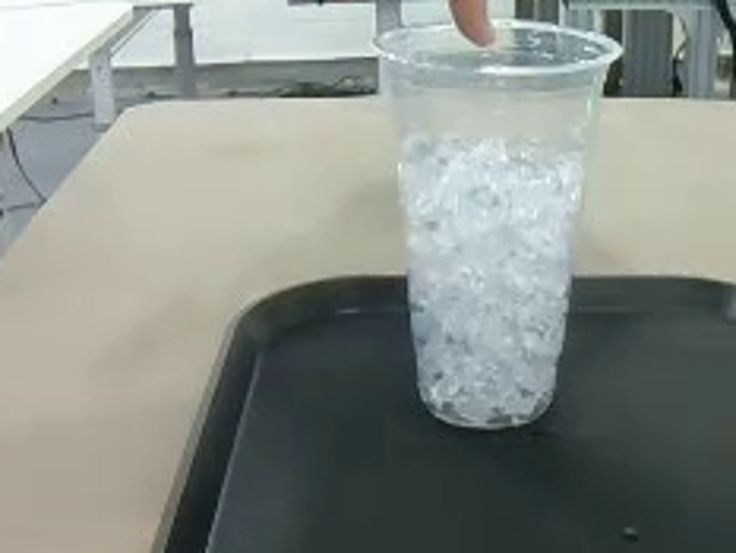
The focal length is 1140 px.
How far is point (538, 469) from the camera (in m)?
0.43
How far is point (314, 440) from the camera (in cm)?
44.8
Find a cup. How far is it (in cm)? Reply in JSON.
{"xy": [494, 121], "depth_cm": 39.0}
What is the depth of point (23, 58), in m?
1.07
